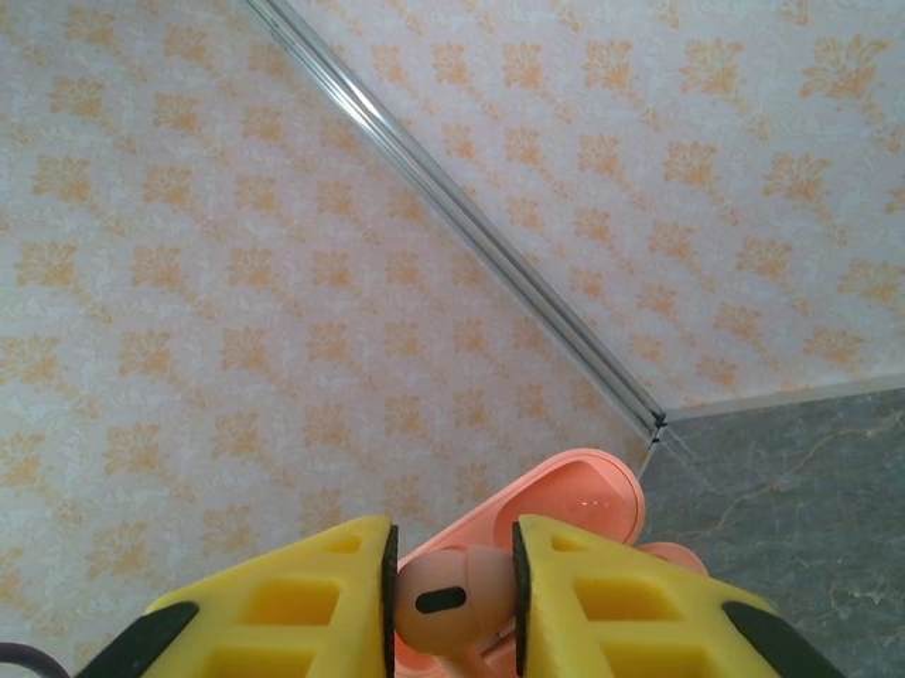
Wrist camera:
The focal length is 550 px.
What's the lateral misalignment of the salmon-pink charging case seen at (x=583, y=488) relative to the jaws? (Unit: centimetres) Answer in JSON. Count right as positive.
=> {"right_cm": 2.4}
What's the depth to the salmon-pink charging case seen at (x=583, y=488)? (Unit: centimetres) Answer in JSON.
=> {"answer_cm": 10.6}
